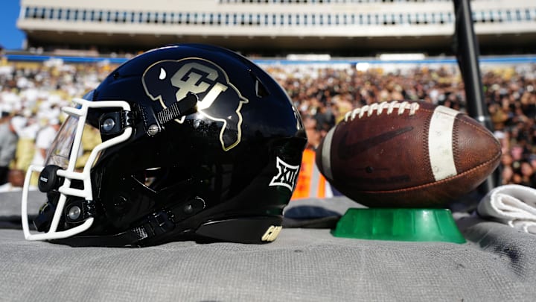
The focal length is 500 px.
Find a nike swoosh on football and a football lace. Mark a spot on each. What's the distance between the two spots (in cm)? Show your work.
Nike swoosh on football: pixel (368, 142), depth ≈ 68.5 cm
Football lace: pixel (381, 109), depth ≈ 70.7 cm
Difference across the image ≈ 5.4 cm
Depth difference = 70.7 - 68.5 = 2.2 cm
Total distance = sqrt(difference across the image^2 + depth difference^2) = sqrt(5.4^2 + 2.2^2) = 5.8 cm
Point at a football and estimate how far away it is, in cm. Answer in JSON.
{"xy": [406, 155], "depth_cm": 66.5}
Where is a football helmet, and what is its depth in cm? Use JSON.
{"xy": [173, 153], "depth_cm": 54.6}
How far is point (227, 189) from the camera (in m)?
0.561
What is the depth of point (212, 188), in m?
0.554
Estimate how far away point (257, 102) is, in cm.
58.6
